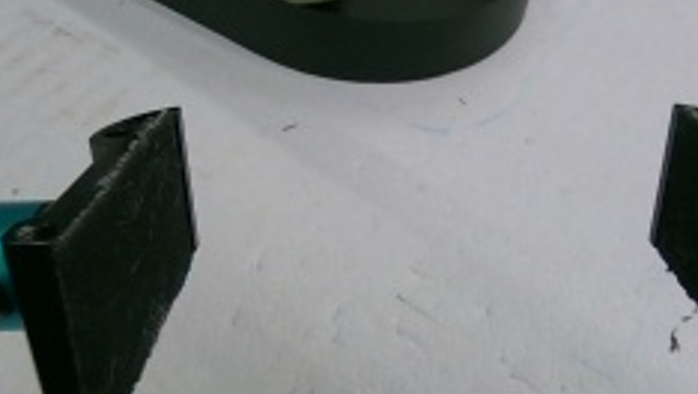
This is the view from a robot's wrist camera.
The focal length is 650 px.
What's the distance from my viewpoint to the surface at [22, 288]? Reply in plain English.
Measured from the camera, the surface at [22, 288] is 7.2 cm away.
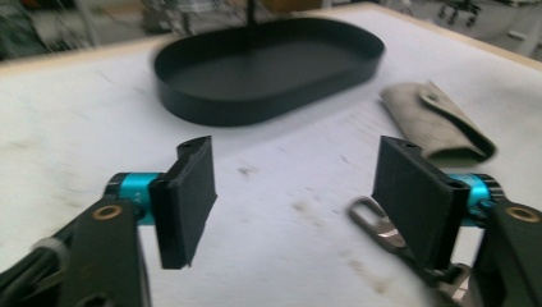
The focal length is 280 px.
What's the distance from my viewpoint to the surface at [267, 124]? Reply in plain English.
Measured from the camera, the surface at [267, 124] is 26.1 cm away.
